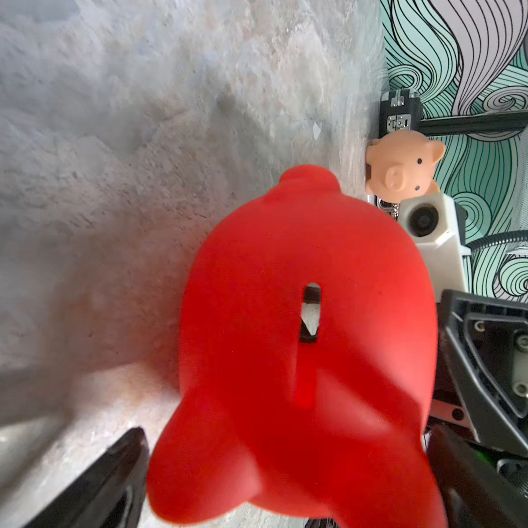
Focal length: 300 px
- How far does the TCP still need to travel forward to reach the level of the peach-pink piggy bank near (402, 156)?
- about 40 centimetres
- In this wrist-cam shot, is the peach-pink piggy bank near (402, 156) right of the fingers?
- yep
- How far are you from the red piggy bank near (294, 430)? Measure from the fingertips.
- about 2 centimetres
